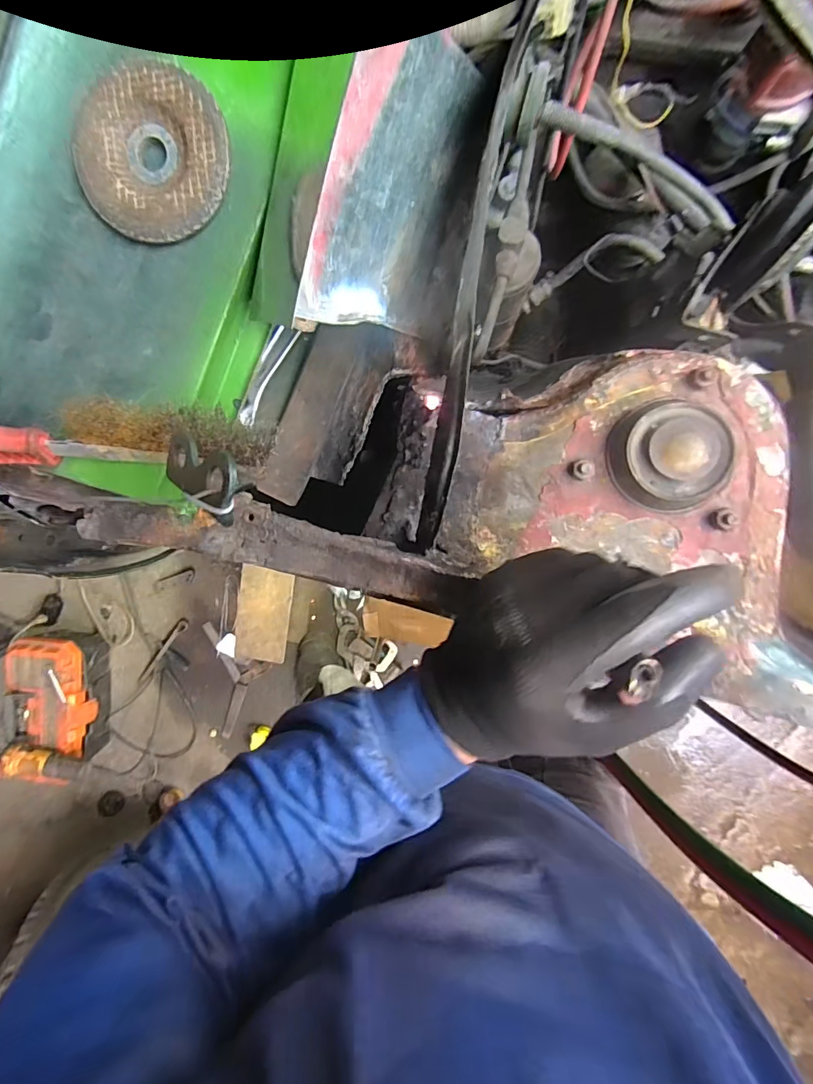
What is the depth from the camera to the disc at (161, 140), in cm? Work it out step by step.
Edge pixels: (152, 57), (154, 246)
True size parallel to the image plane: about 10.1 cm
Size in the image = sqrt((154 - 152)^2 + (246 - 57)^2) = 189 px
Focal length: about 470 px
Distance = focal length * true size / size in the image = 470 * 10.1 / 189 = 25.1 cm
